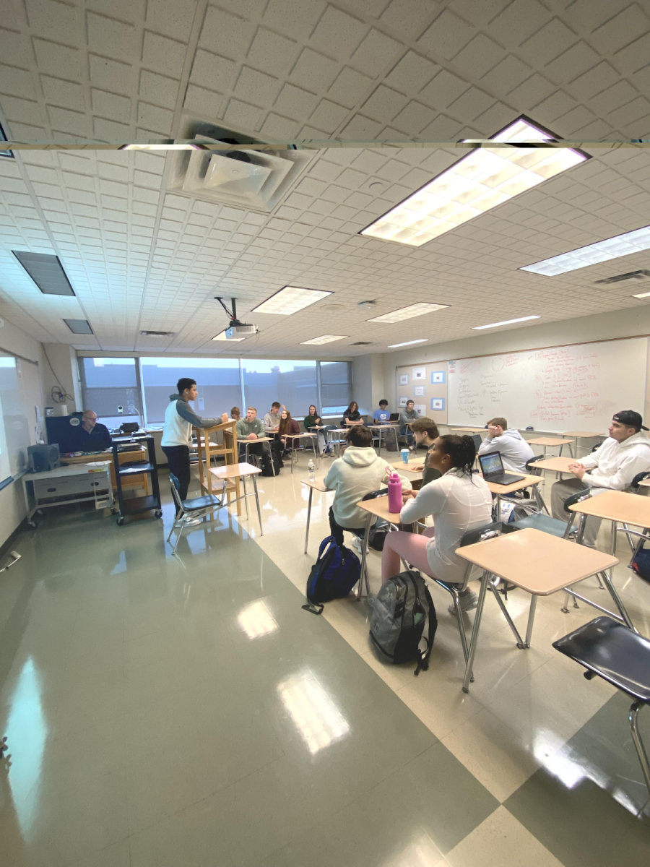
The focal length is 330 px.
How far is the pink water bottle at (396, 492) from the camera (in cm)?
229.5
